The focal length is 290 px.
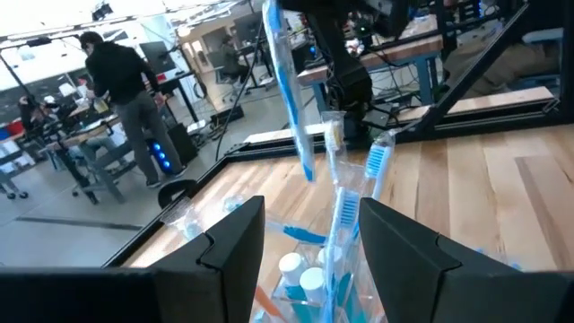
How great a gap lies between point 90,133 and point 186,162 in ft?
3.590

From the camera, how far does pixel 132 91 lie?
2.942 m

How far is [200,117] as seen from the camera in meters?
4.390

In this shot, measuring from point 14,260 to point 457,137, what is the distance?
361.3 cm

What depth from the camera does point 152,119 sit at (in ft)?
10.172

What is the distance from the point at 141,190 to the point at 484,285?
11.727 ft

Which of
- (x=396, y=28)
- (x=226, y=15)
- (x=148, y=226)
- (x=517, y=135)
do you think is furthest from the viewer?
(x=226, y=15)

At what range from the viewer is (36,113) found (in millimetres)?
3028

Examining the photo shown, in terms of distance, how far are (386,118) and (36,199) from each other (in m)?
4.694

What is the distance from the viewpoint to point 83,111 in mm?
3116

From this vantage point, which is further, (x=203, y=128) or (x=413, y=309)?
(x=203, y=128)

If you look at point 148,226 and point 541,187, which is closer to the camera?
point 541,187

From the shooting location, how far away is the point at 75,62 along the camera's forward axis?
3.816m

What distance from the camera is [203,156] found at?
365.2cm

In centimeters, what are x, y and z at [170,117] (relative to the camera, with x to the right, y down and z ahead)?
(-161.0, -63.8, 394.9)

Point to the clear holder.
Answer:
(283, 294)

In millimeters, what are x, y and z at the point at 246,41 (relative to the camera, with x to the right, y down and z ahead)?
(-721, -2058, 4879)

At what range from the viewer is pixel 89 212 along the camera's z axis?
311.2 cm
